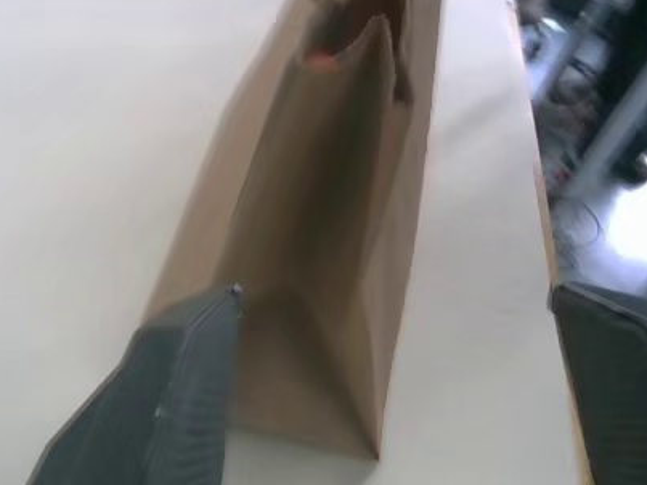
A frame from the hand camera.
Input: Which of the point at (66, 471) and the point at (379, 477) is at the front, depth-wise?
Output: the point at (66, 471)
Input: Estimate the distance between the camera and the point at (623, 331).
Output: 7.8 cm
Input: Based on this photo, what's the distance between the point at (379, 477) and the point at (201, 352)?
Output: 15.4 cm
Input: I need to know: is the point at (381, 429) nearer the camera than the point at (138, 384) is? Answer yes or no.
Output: no
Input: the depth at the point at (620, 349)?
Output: 7.9 cm
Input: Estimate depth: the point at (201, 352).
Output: 7.7 cm
